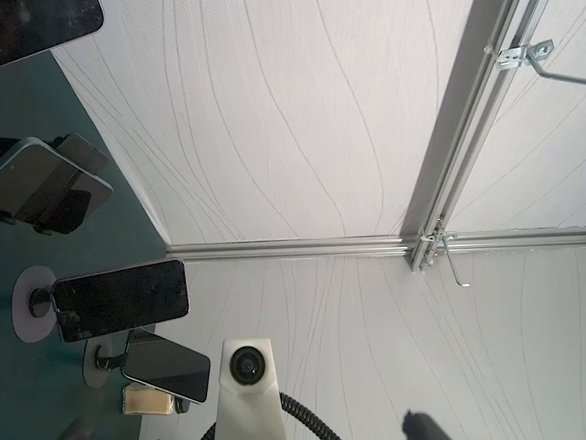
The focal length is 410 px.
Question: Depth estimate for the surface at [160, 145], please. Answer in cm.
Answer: About 67.0 cm.

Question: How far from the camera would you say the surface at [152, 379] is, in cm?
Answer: About 57.1 cm.

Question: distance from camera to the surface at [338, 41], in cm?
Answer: About 52.5 cm.

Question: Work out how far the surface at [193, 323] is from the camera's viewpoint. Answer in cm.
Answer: About 88.3 cm.

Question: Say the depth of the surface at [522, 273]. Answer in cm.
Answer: About 89.9 cm.

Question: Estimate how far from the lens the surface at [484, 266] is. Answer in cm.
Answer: About 91.1 cm.

